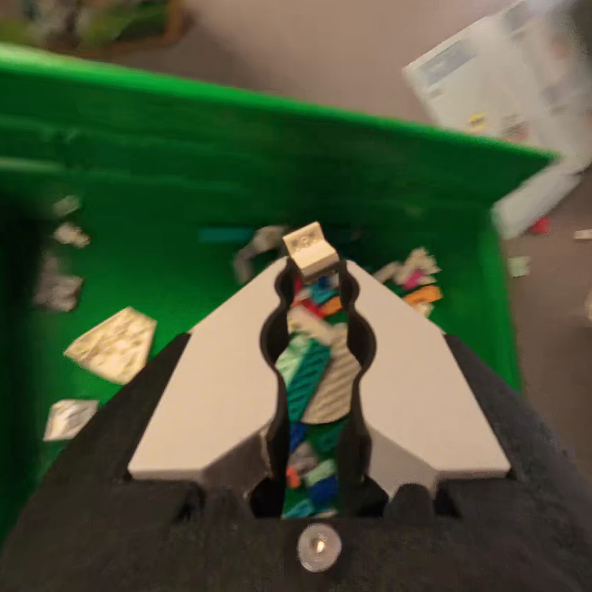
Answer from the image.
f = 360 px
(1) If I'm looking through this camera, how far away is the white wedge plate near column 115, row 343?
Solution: 19.1 centimetres
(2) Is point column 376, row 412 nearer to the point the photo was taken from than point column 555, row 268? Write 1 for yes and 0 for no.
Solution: 1
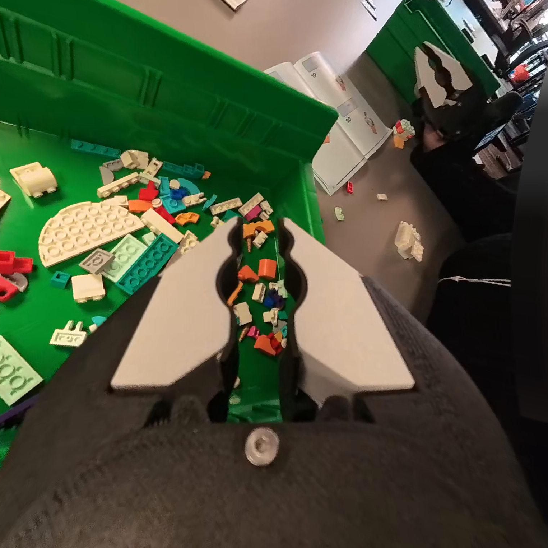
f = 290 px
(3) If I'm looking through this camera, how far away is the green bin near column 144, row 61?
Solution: 15.2 centimetres
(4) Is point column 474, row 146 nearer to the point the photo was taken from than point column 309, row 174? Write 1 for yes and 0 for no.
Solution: 0
